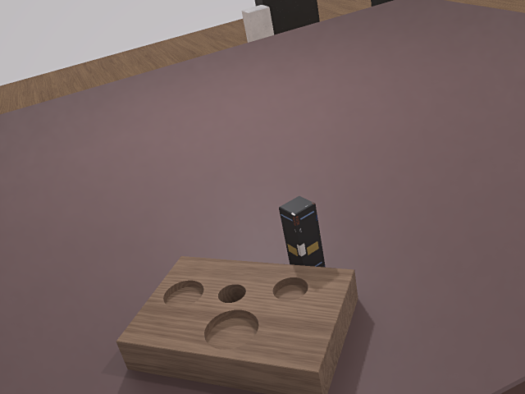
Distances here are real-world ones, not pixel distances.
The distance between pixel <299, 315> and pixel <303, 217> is 9.4 cm.
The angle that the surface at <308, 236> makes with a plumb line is 0 degrees.
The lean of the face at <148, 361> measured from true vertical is 0 degrees.
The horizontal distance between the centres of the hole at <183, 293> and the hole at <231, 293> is 4.6 cm.
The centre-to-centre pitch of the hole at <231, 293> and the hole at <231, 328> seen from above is 4.5 cm.
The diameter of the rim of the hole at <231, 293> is 2.5 cm.
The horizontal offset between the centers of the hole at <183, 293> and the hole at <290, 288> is 9.7 cm.
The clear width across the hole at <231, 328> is 4.5 cm.
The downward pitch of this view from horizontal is 29 degrees.
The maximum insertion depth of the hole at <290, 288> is 0.8 cm.
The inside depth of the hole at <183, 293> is 0.7 cm.
